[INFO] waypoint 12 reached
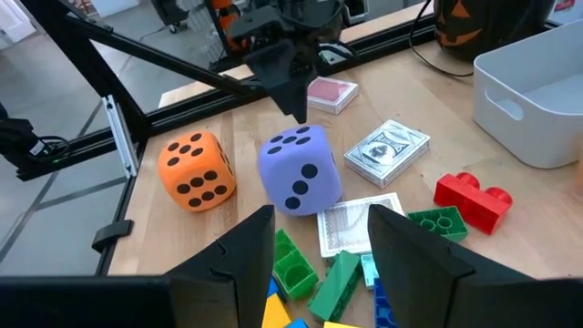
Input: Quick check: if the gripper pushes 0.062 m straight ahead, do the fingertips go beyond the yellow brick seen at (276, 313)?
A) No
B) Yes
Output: A
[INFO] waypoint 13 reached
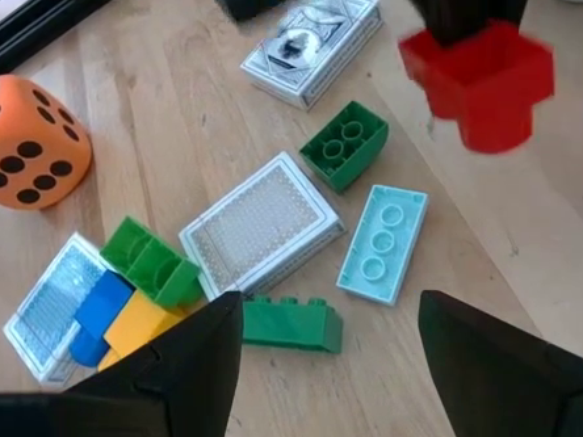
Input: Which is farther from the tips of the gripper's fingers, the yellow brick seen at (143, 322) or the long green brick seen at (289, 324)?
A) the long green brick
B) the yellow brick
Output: B
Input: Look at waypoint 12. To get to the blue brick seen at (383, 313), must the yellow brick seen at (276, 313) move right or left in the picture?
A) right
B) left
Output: A
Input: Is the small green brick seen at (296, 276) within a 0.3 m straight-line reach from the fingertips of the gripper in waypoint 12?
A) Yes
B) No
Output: A
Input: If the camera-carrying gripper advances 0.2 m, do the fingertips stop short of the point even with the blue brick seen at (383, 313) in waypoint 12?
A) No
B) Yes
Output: A
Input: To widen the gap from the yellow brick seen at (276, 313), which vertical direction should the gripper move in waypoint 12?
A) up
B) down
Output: A
